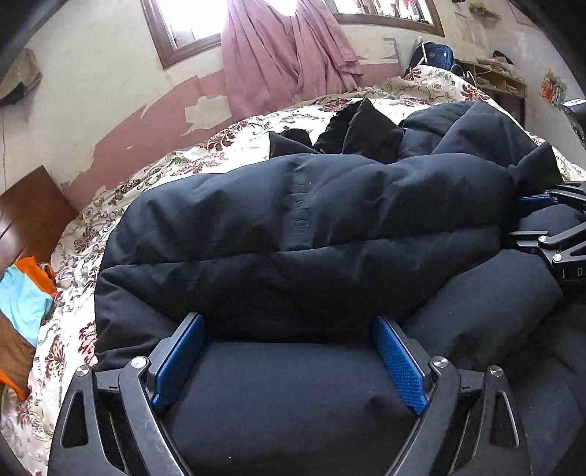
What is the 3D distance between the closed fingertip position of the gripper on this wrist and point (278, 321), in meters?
0.02

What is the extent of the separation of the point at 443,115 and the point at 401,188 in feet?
0.80

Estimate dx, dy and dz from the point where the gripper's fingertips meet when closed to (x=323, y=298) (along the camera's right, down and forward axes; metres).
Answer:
(0.016, -0.015, -0.029)

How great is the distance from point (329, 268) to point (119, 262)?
119mm

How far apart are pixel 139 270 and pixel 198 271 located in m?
0.04

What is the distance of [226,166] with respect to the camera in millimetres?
366

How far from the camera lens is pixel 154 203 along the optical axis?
0.11 m

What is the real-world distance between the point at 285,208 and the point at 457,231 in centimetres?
9.9

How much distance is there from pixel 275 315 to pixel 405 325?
0.07m

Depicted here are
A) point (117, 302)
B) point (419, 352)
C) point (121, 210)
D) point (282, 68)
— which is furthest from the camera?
point (282, 68)

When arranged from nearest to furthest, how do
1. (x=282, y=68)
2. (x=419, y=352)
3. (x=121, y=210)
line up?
(x=419, y=352), (x=121, y=210), (x=282, y=68)

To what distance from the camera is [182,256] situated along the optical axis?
0.346 feet

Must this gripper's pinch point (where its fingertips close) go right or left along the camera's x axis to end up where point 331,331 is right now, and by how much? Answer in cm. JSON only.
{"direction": "right", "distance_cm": 2.1}

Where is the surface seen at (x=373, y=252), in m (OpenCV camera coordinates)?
(0.039, -0.001, 0.100)

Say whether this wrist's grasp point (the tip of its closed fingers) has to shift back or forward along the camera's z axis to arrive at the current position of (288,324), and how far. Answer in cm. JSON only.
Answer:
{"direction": "back", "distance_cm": 2.3}

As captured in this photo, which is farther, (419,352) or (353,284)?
(353,284)

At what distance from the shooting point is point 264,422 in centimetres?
6.2

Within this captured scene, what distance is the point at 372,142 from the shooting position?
24.8 centimetres

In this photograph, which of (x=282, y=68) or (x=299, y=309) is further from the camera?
(x=282, y=68)

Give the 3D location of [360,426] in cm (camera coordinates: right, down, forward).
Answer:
(2.5, 5.9, 5.9)

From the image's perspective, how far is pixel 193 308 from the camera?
0.343 ft

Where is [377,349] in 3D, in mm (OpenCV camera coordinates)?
(44, 47, 100)

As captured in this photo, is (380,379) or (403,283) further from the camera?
(403,283)

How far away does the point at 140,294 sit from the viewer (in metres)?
0.10

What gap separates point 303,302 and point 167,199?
0.09 m

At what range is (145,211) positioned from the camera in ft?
0.37

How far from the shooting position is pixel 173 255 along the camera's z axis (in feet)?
0.35
